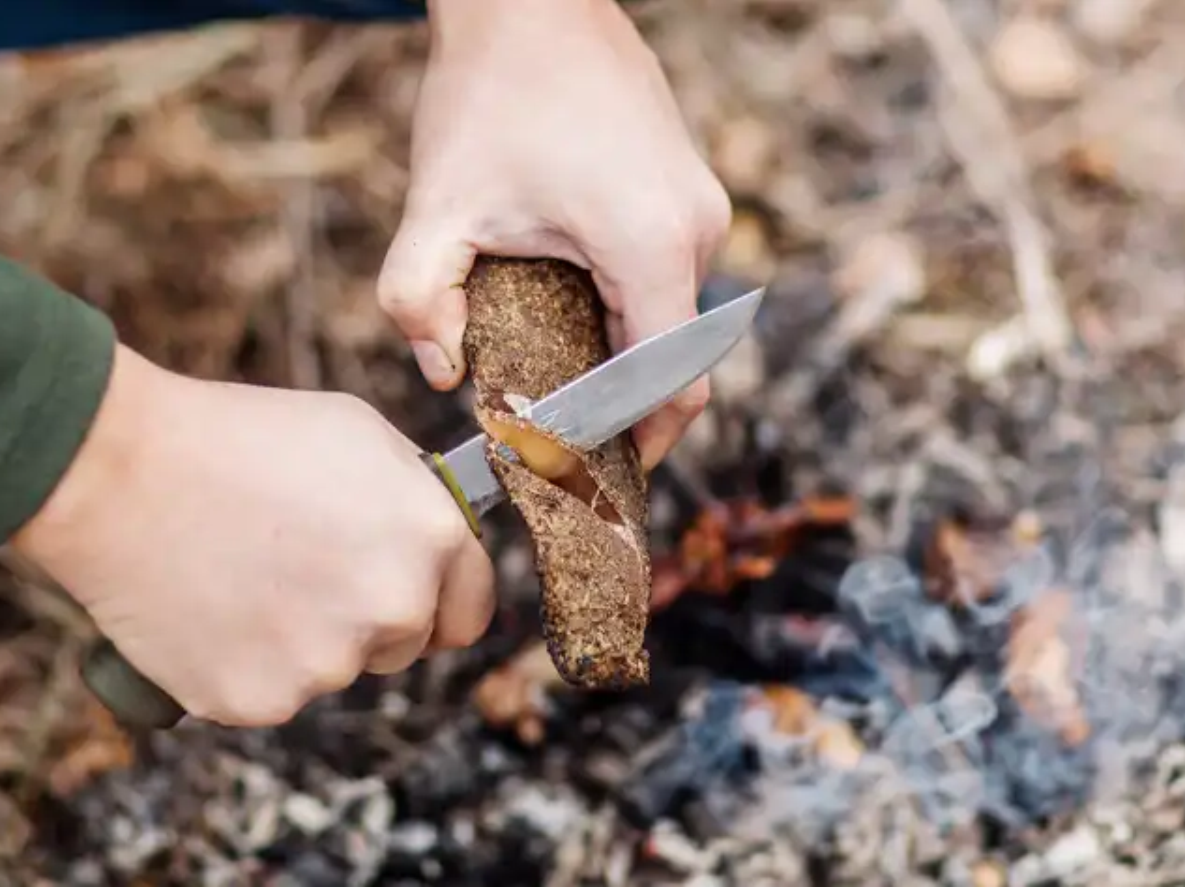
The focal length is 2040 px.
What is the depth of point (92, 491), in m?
0.50
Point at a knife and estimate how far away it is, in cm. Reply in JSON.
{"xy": [470, 466], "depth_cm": 53.5}
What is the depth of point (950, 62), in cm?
81.9
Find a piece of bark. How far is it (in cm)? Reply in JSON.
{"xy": [586, 498], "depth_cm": 54.7}
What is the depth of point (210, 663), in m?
0.53
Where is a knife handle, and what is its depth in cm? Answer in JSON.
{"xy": [154, 698], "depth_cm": 55.1}
